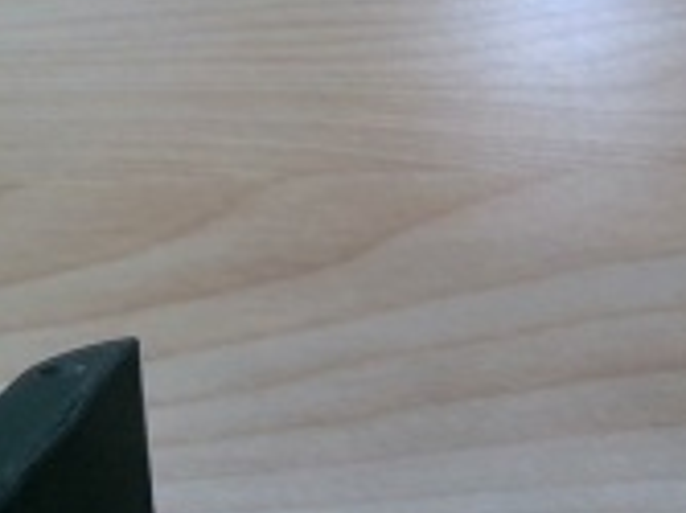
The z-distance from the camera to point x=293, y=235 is 17 cm.
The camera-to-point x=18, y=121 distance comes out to 20 cm.
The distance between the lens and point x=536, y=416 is 14 cm.
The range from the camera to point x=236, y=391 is 15 cm.
